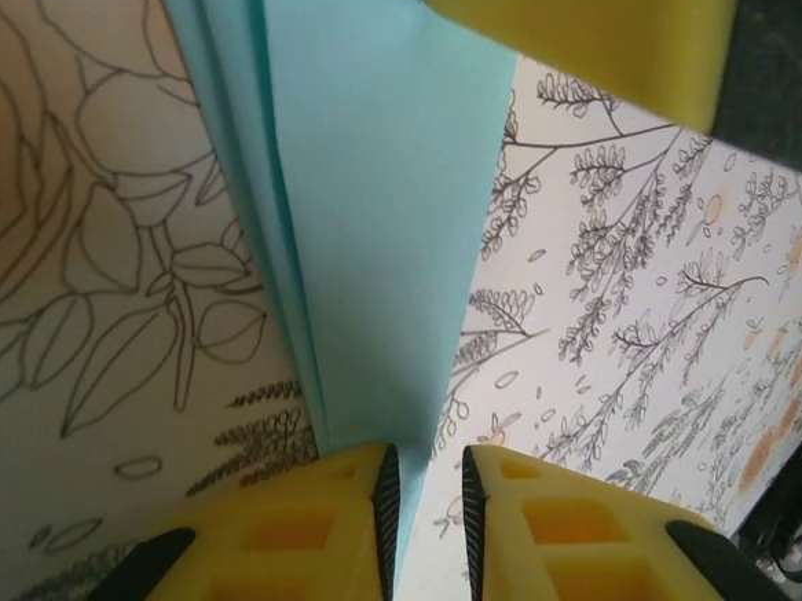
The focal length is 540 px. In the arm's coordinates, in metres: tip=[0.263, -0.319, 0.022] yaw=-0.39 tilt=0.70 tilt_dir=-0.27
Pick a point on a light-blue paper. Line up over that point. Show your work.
Light-blue paper: pixel (374, 215)
Going straight down, the gripper lands at: (407, 449)
Gap right in the image ≈ -0.006 m
Gap up in the image ≈ 0.045 m
Image right, in the arm's axes = (cos(yaw), sin(yaw)) = (cos(-0.39), sin(-0.39)) = (0.925, -0.380)
Image up, in the arm's axes = (-sin(yaw), cos(yaw)) = (0.380, 0.925)
Move = gap right * image right + gap up * image up = -0.006 * (0.925, -0.380) + 0.045 * (0.380, 0.925) = (0.012, 0.044) m
Goal = tip + move = (0.263, -0.319) + (0.012, 0.044) = (0.275, -0.275) m
Distance to move = sqrt(0.012^2 + 0.044^2) = 0.046 m
Lined up before moving (within 0.02 m)? 0.046 >= 0.02, so no
